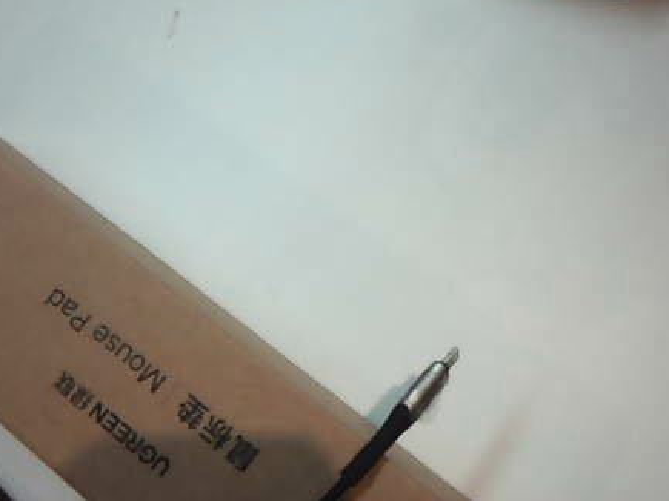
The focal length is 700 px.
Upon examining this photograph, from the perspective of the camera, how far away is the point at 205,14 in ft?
1.05

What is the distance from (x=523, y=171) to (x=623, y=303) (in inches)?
2.55

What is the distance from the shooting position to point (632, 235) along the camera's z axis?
27.5cm

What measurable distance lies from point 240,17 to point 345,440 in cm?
20.1

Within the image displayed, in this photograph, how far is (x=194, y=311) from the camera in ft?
0.71

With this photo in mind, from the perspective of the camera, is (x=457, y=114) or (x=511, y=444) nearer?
(x=511, y=444)

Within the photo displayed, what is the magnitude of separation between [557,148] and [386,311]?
3.77 inches

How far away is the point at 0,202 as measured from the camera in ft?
0.77

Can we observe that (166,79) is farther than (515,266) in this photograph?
Yes

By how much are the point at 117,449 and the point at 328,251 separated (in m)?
0.12

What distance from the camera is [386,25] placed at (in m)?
0.31

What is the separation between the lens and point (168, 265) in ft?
0.96

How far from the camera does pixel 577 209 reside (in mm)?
280

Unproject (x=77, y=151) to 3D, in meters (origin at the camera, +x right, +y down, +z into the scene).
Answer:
(-0.114, -0.044, 0.310)

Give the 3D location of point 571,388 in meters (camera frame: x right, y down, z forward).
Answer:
(0.090, 0.052, 0.265)

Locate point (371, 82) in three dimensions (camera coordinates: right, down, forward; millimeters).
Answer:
(16, -72, 303)

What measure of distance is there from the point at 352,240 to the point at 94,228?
105 millimetres

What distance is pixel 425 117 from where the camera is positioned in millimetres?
296

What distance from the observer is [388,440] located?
0.20 meters

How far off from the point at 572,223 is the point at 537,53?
7.4 centimetres
